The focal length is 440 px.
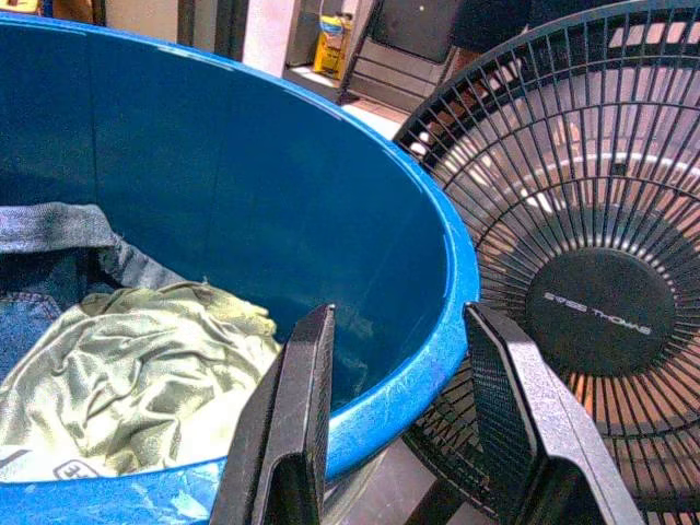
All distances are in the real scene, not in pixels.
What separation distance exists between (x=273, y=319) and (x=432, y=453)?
0.500 ft

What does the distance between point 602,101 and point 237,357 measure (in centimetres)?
26.4

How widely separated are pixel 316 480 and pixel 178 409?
0.568 ft

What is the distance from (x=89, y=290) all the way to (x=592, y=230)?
1.134 ft

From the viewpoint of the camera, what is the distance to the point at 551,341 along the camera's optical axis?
0.305m

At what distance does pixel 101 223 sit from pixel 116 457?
0.590 ft

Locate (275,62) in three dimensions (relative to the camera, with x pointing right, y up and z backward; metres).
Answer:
(-0.206, 0.547, -1.238)

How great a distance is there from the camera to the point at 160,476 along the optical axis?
90mm

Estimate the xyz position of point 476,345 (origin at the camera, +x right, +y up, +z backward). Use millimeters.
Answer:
(29, -20, -102)

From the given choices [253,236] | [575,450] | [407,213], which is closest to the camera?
[575,450]

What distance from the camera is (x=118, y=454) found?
0.206 meters

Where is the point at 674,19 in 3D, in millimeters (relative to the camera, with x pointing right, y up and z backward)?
(172, 127, -235)

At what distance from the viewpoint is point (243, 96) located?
306 millimetres

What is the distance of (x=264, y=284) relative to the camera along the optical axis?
1.162 ft

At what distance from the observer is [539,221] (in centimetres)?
29.5

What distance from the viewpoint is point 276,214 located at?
33.4cm

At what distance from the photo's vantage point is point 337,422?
115 millimetres

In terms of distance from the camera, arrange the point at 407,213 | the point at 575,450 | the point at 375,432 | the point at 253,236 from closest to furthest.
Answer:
the point at 575,450, the point at 375,432, the point at 407,213, the point at 253,236

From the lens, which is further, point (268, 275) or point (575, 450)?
point (268, 275)

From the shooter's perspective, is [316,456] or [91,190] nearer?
[316,456]

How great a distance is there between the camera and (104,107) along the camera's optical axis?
11.71 inches

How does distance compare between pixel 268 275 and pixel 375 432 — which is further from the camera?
pixel 268 275

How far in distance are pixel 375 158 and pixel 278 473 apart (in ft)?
0.774
